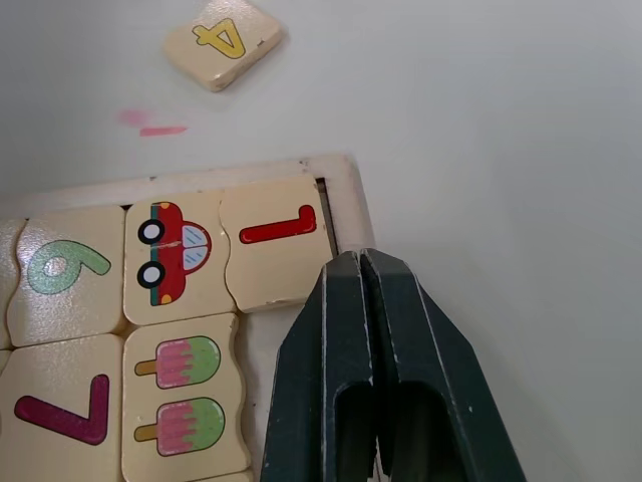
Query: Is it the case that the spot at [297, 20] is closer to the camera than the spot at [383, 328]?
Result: nope
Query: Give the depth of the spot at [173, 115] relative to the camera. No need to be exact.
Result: about 12cm
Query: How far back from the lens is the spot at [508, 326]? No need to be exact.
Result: about 10cm
